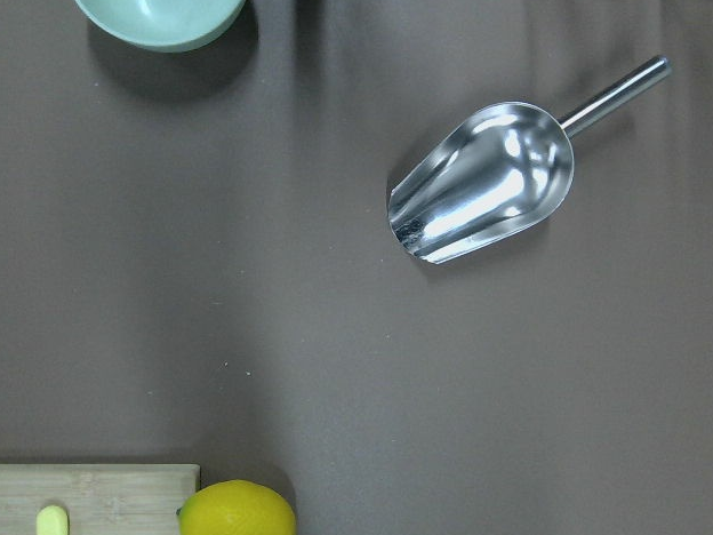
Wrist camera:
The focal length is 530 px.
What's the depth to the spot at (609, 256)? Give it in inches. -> Approximately 17.6 in.
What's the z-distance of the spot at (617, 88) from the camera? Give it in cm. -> Approximately 40.1 cm.
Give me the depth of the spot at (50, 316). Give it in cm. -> Approximately 42.1 cm.
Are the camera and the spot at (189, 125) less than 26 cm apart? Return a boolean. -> False
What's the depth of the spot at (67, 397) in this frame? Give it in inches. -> Approximately 16.6 in.
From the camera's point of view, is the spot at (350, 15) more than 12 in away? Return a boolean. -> True
